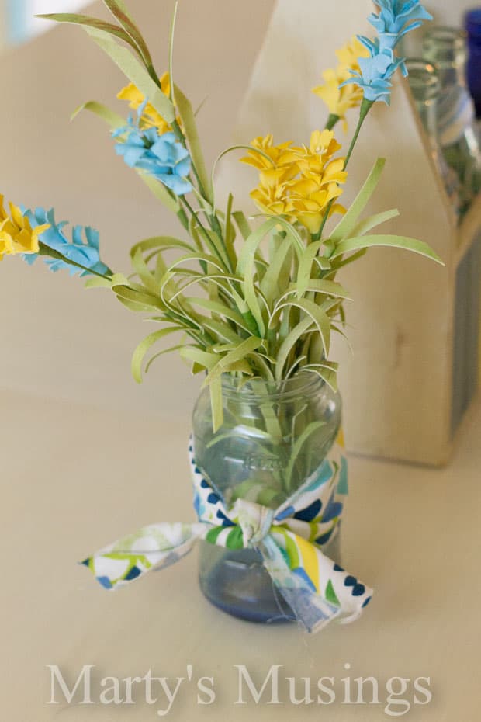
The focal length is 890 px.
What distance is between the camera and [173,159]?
0.46 m

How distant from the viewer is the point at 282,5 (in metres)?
0.71

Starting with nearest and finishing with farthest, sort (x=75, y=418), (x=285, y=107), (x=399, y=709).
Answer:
(x=399, y=709)
(x=285, y=107)
(x=75, y=418)

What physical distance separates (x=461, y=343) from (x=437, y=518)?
188mm

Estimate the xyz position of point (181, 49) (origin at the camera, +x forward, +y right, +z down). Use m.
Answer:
(0.89, -0.06, -0.31)

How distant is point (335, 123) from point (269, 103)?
83 mm

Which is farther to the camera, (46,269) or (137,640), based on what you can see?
(46,269)

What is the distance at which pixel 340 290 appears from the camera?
0.54 meters

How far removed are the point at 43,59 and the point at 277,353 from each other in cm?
49

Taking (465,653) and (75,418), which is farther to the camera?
(75,418)

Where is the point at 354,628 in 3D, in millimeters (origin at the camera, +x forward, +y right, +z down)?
(627, 80, 188)

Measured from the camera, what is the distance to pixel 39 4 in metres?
1.08

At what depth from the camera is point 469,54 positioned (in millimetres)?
1055

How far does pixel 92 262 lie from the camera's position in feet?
1.69

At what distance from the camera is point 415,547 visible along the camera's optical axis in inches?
27.8

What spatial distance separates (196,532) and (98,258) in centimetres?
21

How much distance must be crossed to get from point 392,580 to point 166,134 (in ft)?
1.26

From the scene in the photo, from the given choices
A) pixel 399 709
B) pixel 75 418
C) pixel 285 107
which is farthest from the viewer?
pixel 75 418

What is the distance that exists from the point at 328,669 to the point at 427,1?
805 mm

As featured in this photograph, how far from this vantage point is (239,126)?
752mm

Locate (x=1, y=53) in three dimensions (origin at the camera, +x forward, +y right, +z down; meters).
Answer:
(0.91, -0.24, -0.31)

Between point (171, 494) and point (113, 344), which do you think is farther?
point (113, 344)

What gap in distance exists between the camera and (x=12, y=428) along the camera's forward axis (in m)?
0.88
